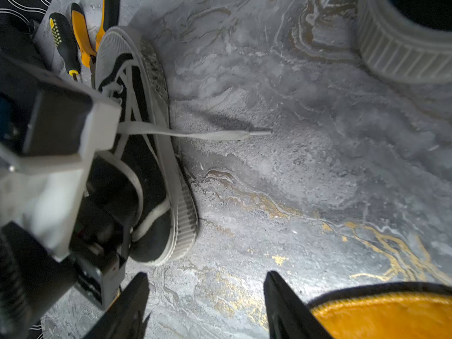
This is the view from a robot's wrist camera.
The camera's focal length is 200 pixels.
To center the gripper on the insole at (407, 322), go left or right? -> right
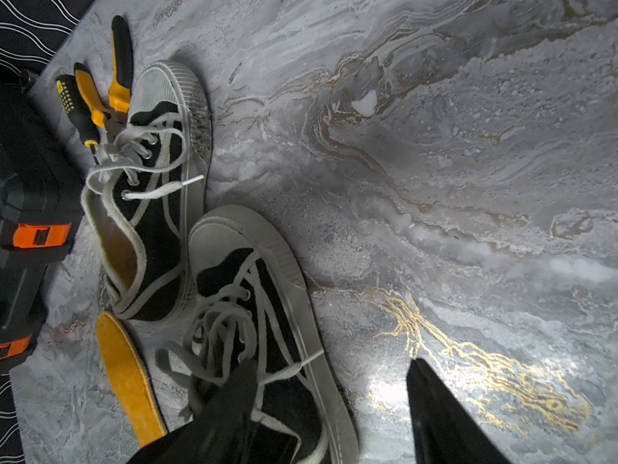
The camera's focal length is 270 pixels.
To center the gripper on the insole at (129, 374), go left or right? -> left
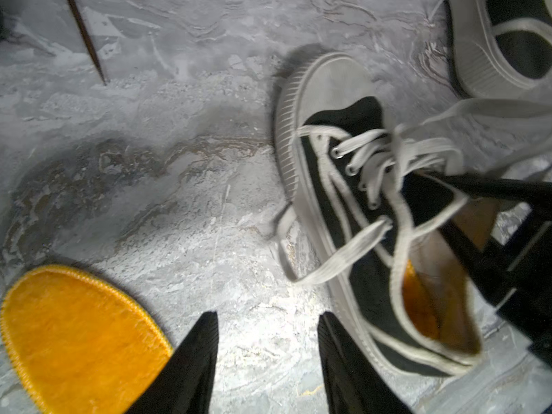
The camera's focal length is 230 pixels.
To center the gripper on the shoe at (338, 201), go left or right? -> right
